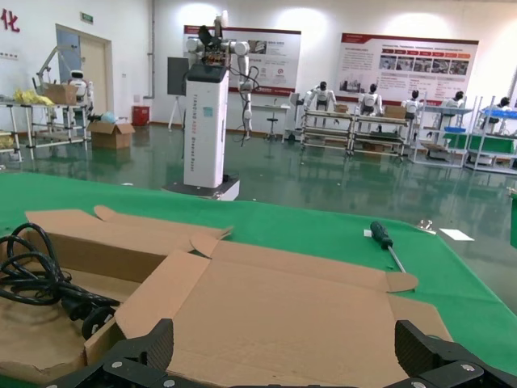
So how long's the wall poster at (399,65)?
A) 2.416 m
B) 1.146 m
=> A
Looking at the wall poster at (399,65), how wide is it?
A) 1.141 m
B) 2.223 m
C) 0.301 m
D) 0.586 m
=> A
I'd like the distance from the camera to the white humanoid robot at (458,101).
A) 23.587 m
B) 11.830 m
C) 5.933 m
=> C
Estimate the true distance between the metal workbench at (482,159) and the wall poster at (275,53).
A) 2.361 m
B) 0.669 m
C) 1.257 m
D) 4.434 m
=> D
